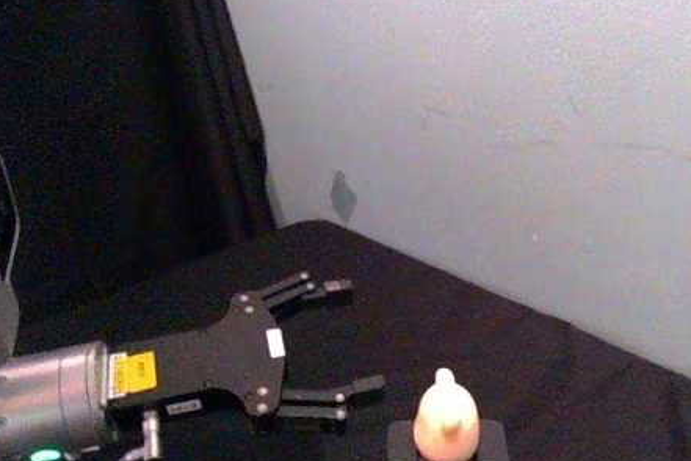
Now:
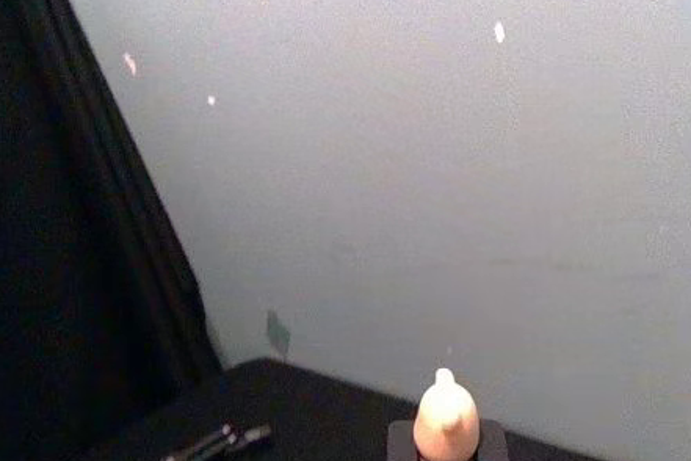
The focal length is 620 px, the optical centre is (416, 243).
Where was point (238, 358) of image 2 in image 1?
[296, 216]
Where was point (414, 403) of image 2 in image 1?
[480, 288]
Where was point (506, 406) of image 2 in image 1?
[583, 305]
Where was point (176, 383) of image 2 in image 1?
[230, 232]
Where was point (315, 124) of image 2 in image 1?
out of view
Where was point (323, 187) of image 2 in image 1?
[424, 39]
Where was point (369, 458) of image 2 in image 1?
[430, 335]
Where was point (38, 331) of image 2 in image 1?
[101, 157]
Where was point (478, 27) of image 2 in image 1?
out of view
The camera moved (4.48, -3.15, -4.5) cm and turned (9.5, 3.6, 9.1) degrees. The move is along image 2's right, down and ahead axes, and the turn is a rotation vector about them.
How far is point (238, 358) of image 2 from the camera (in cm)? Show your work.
In image 1: (296, 216)
Lens distortion: small
With the camera's turn undone = (296, 216) rotated by (-9.5, -3.6, -9.1) degrees = (259, 342)
Parallax in x = 259 - 238 = 21 px
Pixels from centre = 259 - 416 = -157 px
Depth = (focal length * move right - pixels from centre * move ahead) / parallax = (620 * 4.48 - (-157) * (-4.5)) / 21 = (2777.6 - 706.5) / 21 = 2071.1 / 21 = 98.6 cm
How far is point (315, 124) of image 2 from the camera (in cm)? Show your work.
In image 1: out of view, so can't triangulate
Depth by eye ~ 61.8 cm
